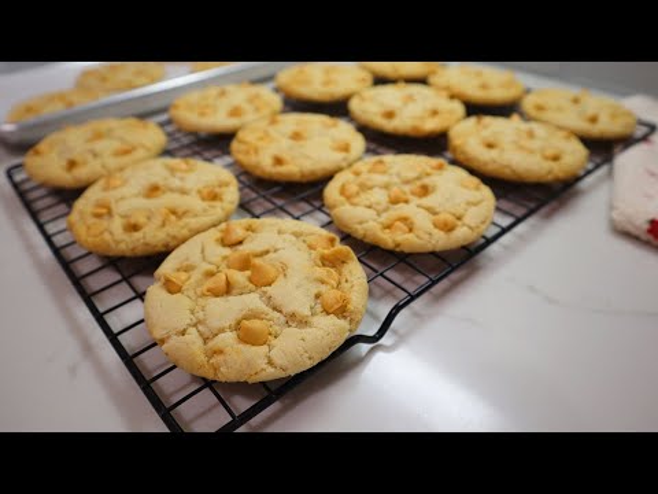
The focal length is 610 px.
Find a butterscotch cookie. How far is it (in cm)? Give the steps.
Location: (257, 301)
Edges: (147, 320), (366, 281)
Span in pixels = sqrt((366 - 147)^2 + (320 - 281)^2) = 222 px
Physical span: about 8.8 cm
Depth = focal length * physical span / span in pixels = 610 * 8.8 / 222 = 24.2 cm
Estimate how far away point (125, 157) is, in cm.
33.7
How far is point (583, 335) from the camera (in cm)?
25.2
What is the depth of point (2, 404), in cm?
22.9
